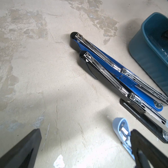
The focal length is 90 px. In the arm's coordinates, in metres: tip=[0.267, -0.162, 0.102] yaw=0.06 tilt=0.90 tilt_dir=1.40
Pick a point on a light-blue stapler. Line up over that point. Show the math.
Light-blue stapler: pixel (121, 126)
Where the gripper would land: (70, 130)
Gap right in the picture ≈ 0.089 m
Gap up in the picture ≈ 0.006 m
Picture right, in the arm's axes = (cos(yaw), sin(yaw)) = (cos(0.06), sin(0.06)) = (0.998, 0.060)
Picture up, in the arm's axes = (-sin(yaw), cos(yaw)) = (-0.060, 0.998)
Move = gap right × picture right + gap up × picture up = 0.089 × (0.998, 0.060) + 0.006 × (-0.060, 0.998) = (0.088, 0.011) m
New position = tip + move = (0.267, -0.162) + (0.088, 0.011) = (0.355, -0.151) m
Length of the move = √(0.088² + 0.011²) = 0.089 m
Lined up to begin with (within 0.02 m)? 0.089 ≥ 0.02, so no
